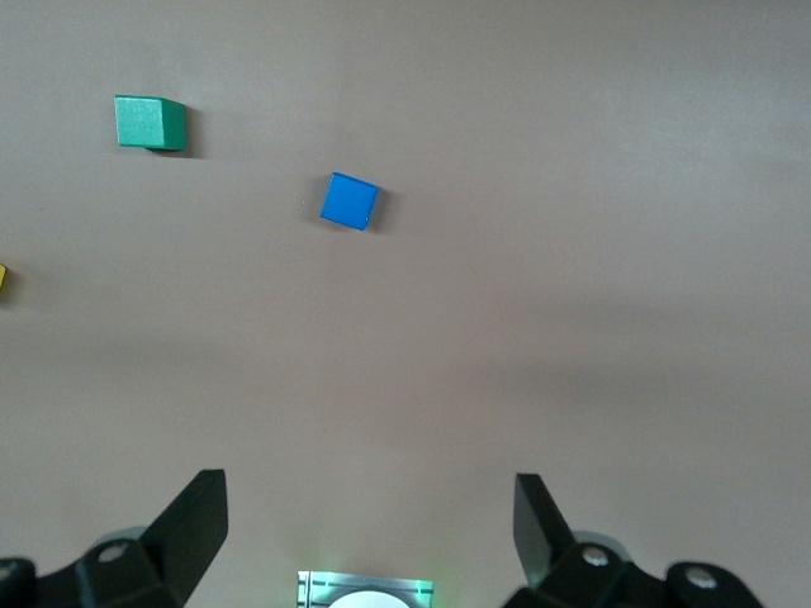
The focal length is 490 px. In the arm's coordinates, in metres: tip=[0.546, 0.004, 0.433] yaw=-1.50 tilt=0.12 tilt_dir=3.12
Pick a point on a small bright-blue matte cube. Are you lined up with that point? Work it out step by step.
Small bright-blue matte cube: pixel (350, 196)
Going straight down, the gripper lands at: (399, 272)
Error right in the image ~ -0.050 m
Error up in the image ~ 0.089 m
Image right, in the arm's axes = (cos(yaw), sin(yaw)) = (cos(-1.50), sin(-1.50)) = (0.071, -0.997)
Image up, in the arm's axes = (-sin(yaw), cos(yaw)) = (0.997, 0.071)
Move = error right * image right + error up * image up = -0.050 * (0.071, -0.997) + 0.089 * (0.997, 0.071) = (0.085, 0.056) m
New position = tip + move = (0.546, 0.004) + (0.085, 0.056) = (0.631, 0.060) m
Distance to move = sqrt(0.085**2 + 0.056**2) = 0.102 m
Lined up (within 0.02 m)? 0.102 >= 0.02, so no
